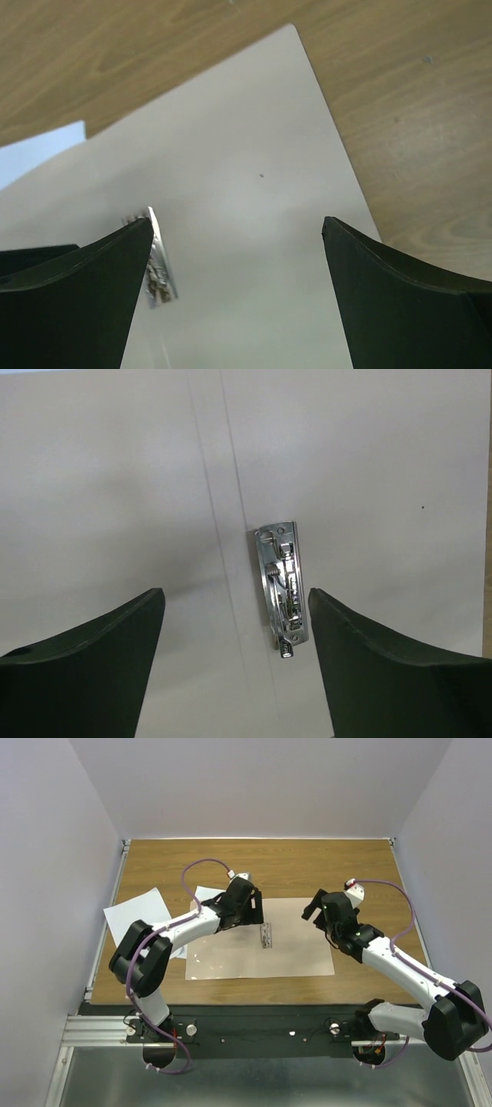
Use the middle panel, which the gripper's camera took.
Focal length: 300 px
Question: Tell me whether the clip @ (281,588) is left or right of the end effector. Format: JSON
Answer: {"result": "right"}

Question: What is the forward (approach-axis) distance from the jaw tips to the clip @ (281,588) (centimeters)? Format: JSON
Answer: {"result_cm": 4.4}

